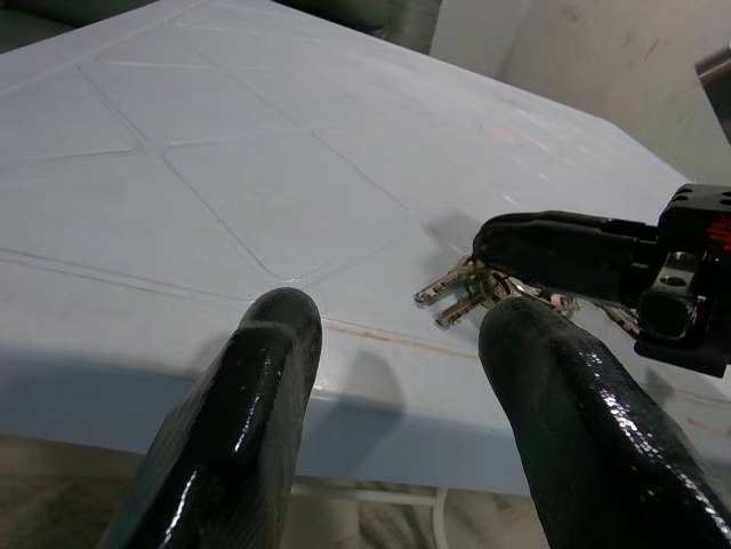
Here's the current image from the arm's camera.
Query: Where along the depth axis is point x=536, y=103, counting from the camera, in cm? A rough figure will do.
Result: 74cm.
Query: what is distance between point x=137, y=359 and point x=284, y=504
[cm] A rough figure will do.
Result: 7cm.
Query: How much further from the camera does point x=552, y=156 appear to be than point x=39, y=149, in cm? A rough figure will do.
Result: 30cm.
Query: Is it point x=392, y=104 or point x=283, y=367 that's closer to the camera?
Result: Point x=283, y=367.
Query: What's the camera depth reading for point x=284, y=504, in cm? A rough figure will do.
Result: 7cm.
